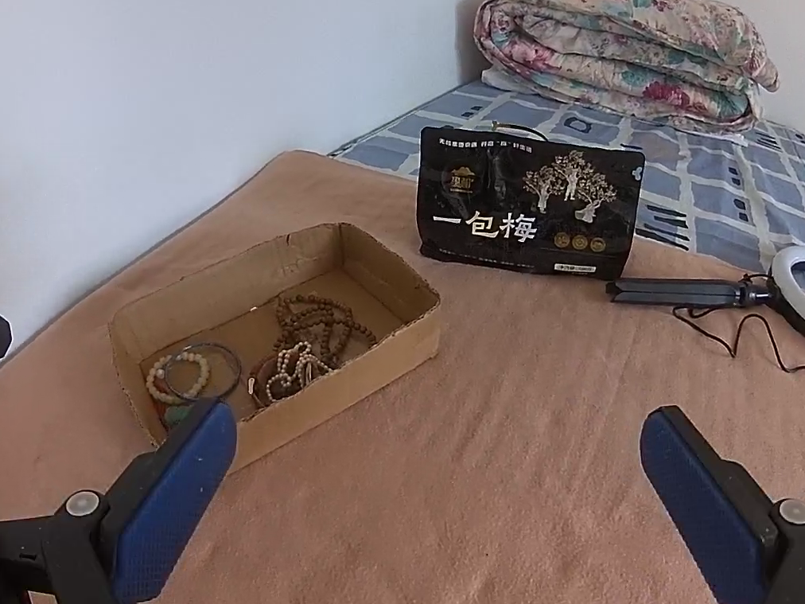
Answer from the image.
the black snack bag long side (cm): 23
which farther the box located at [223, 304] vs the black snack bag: black snack bag
